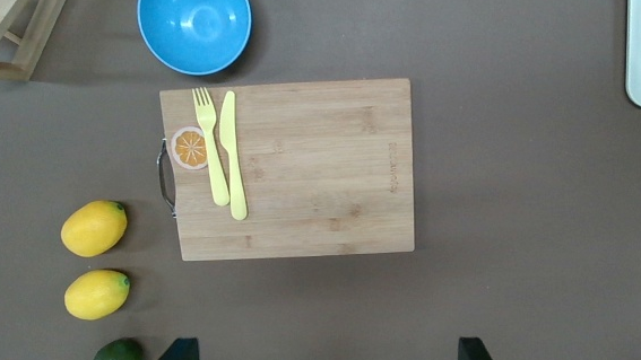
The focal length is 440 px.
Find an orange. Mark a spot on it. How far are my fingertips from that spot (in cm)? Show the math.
Where the fingertips would meet: pixel (330, 347), depth ~ 16.4 cm
Orange: pixel (189, 146), depth ~ 58.1 cm
Forward = object depth - fingertip depth = 58.1 - 16.4 = 41.7 cm
Right of the fingertips ~ -21.3 cm
Down from the fingertips ~ -11.0 cm
Straight-line distance = sqrt(forward**2 + right**2 + down**2) = sqrt(41.7**2 + (-21.3)**2 + (-11.0)**2) = 48.1 cm
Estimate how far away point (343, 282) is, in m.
0.635
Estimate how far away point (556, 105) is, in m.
0.587
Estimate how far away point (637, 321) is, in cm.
65.0
